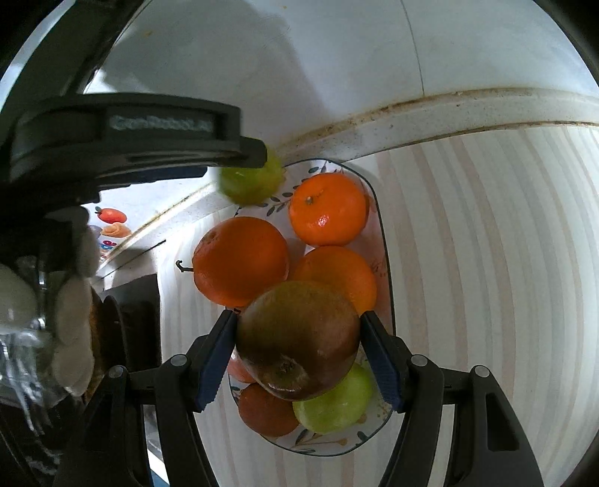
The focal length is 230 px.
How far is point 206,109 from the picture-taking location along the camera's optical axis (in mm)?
62

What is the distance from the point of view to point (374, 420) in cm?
13.4

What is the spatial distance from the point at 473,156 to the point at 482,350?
17.5 cm

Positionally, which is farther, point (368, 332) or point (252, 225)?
point (252, 225)

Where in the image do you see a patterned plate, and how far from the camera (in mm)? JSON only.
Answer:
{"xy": [386, 262], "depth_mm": 161}

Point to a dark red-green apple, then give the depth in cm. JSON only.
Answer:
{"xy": [296, 337], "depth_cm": 9.1}

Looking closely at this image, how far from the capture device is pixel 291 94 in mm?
155

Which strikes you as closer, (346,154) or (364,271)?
(364,271)

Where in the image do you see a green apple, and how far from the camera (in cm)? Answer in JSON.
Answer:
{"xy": [339, 401], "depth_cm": 12.3}

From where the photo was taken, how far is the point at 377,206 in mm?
173

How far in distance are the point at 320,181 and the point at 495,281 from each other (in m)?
0.165

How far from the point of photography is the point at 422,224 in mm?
176

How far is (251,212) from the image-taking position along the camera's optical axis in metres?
0.247

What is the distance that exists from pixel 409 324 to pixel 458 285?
0.052m

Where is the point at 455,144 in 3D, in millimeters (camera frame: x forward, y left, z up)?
(170, -156, 108)

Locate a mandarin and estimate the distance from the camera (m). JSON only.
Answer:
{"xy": [328, 208], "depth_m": 0.162}

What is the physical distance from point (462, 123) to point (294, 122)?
0.169m

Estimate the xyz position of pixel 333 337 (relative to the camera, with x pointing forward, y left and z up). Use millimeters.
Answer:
(93, -15, -35)

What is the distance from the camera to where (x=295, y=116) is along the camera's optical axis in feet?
0.588

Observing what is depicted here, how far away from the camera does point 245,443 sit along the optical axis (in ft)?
0.670

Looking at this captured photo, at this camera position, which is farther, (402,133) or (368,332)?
(402,133)

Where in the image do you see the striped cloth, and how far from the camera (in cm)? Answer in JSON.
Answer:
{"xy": [487, 281], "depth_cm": 13.9}
